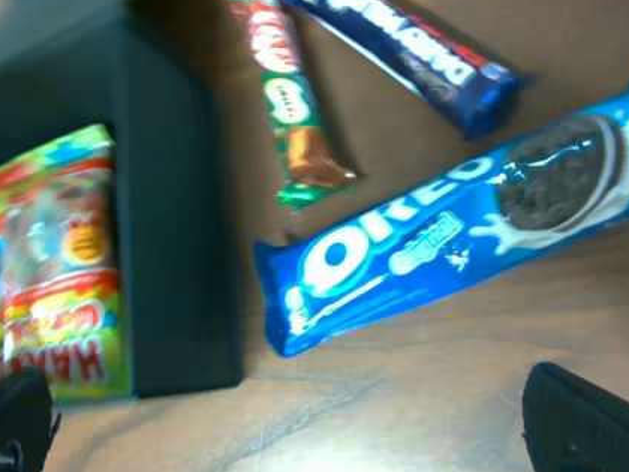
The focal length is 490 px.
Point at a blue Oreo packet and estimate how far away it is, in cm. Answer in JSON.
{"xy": [611, 161], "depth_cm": 16.5}
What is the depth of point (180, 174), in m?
0.248
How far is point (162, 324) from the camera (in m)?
0.208
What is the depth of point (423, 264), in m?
0.192
